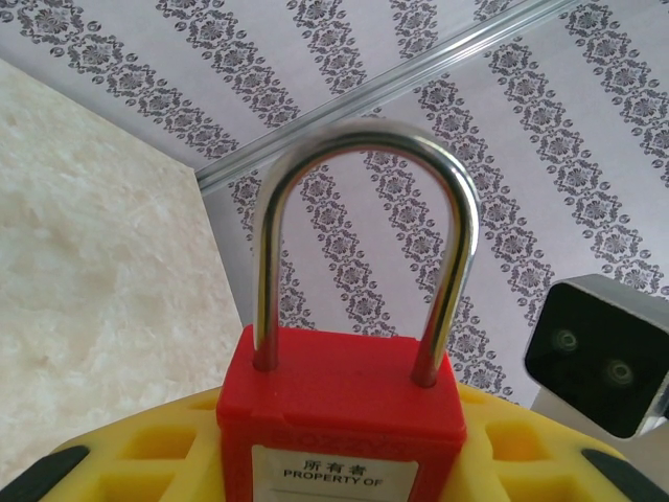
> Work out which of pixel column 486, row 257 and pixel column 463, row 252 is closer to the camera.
pixel column 463, row 252
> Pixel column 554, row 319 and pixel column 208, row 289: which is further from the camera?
pixel column 208, row 289
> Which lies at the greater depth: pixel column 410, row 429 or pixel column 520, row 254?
pixel column 520, row 254
